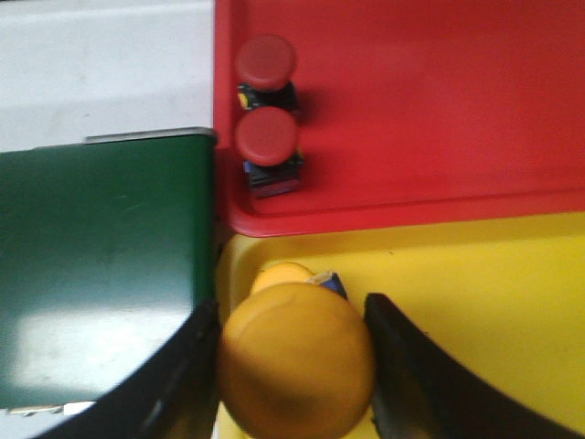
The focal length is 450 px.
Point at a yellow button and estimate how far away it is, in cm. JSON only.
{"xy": [294, 370], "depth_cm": 9.5}
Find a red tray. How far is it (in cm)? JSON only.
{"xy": [439, 101], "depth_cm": 35.3}
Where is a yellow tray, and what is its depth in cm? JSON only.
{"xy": [475, 284], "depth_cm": 31.3}
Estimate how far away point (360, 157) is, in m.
0.341
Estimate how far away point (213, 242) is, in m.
0.269
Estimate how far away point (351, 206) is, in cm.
32.8
